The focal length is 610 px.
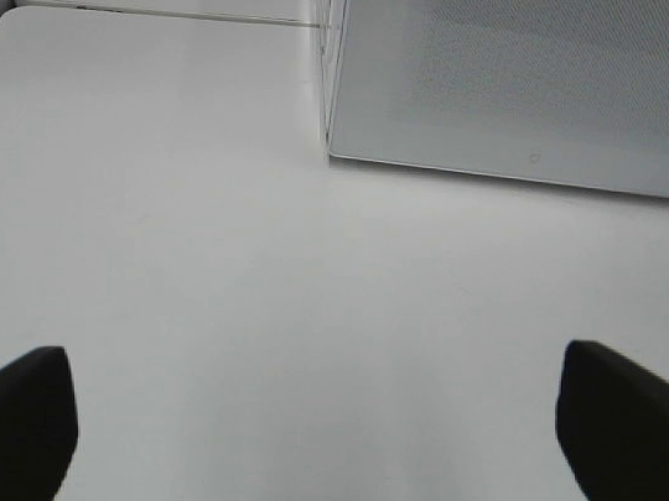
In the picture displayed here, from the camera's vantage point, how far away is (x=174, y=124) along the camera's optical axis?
543mm

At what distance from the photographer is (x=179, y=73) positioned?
23.39 inches

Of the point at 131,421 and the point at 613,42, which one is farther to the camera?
the point at 613,42

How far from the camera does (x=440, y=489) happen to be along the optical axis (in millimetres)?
354

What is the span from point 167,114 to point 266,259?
0.634ft

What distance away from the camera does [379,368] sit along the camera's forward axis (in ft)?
1.316

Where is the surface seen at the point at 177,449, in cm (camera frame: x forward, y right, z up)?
(35.2, -8.9, -11.3)

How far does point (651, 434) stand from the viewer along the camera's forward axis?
0.312 feet

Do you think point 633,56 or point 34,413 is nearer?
point 34,413

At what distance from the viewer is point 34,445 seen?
0.342 feet

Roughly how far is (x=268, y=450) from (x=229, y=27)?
0.473m

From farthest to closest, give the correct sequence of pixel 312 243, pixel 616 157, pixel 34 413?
pixel 616 157, pixel 312 243, pixel 34 413

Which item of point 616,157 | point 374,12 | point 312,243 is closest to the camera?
point 374,12

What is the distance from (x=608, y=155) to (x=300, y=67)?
11.93 inches

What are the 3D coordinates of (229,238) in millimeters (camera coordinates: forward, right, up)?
(462, -79, 9)

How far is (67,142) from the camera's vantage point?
20.16 inches

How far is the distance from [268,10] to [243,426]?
0.500 meters

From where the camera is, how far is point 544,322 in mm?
436

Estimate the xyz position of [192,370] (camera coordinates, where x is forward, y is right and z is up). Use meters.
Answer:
(0.386, -0.089, -0.075)

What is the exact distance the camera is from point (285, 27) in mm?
667

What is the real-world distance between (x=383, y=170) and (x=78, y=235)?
0.250m

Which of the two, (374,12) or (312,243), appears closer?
(374,12)

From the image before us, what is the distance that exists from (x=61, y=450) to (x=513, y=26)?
1.319ft
